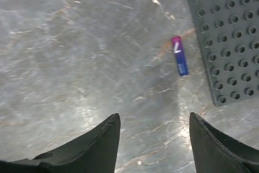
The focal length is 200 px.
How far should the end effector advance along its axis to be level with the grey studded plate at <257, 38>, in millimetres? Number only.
104

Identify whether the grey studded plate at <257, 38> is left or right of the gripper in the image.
right

